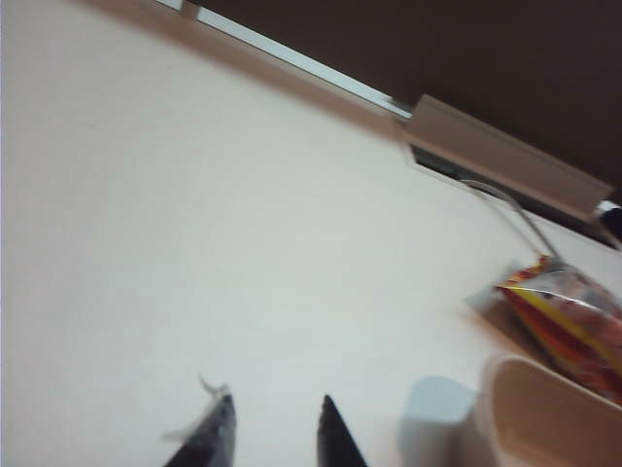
### How far away from the viewer does point 511,286 sit, in cm? Number only.
36.0

### Could you tell me how far apart point 54,439 and point 295,177 really are, in cm? Number only.
27.4

### Point 344,416 and point 81,206: distance, in cm? Number only.
19.5

